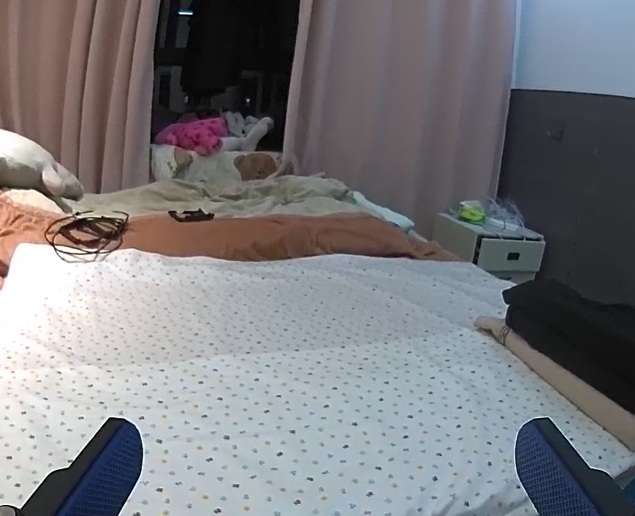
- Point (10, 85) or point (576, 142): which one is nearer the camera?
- Point (10, 85) is the nearer one.
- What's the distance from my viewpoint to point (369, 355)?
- 0.72 m or so.
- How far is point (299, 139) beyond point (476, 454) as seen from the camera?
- Approximately 1.38 m.
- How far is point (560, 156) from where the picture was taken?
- The camera is 1.85 m from point (560, 156).
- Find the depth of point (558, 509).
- Roughly 0.08 m.
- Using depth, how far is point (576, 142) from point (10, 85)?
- Roughly 2.47 m in a straight line.
